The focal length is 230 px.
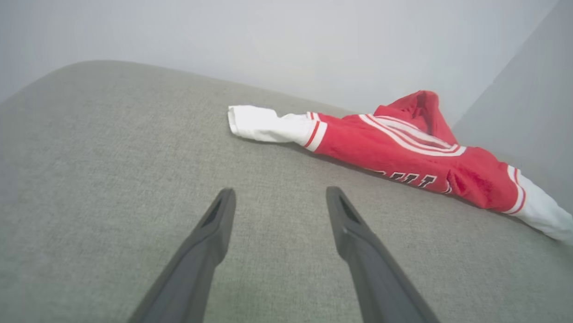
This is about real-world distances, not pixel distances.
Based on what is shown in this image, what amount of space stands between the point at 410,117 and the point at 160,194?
34.3cm

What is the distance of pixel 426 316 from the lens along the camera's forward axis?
54mm

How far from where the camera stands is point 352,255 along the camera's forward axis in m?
0.08

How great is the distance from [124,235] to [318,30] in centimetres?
52.1

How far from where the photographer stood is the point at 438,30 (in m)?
0.51

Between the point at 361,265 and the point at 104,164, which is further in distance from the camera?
the point at 104,164

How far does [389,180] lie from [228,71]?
1.484ft

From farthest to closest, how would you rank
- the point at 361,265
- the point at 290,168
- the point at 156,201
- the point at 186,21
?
1. the point at 186,21
2. the point at 290,168
3. the point at 156,201
4. the point at 361,265

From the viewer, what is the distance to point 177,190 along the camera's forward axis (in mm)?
214

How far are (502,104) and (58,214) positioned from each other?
972mm

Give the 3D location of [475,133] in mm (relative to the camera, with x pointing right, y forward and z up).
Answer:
(605, 712, 90)

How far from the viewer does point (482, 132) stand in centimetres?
71.4

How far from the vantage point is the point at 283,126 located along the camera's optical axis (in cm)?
26.5

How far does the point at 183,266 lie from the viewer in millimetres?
66

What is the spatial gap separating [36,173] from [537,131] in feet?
3.92

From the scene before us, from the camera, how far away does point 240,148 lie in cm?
27.3

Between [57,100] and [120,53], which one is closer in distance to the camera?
[57,100]

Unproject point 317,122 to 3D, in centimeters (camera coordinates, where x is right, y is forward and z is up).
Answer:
(3.6, 26.7, 4.6)

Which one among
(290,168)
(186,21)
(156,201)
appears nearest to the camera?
(156,201)

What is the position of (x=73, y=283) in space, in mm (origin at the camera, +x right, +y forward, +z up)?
(-147, 149, -84)

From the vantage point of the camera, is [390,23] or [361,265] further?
[390,23]

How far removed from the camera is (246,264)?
0.599 ft

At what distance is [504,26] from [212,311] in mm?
789
